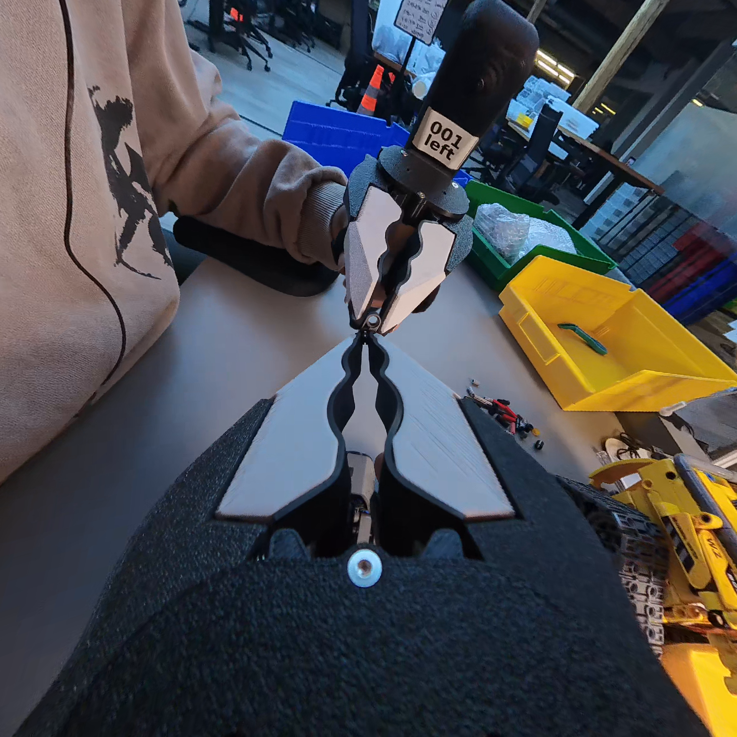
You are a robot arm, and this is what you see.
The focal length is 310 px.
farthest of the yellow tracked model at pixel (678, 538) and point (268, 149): Point (268, 149)
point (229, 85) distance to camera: 285.2 centimeters
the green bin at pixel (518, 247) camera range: 53.4 centimeters
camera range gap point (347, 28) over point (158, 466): 478.6 centimeters
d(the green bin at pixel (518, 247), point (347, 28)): 690.9 centimeters
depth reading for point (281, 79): 364.5 centimeters
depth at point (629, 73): 483.4 centimeters
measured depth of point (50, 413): 14.7 centimeters
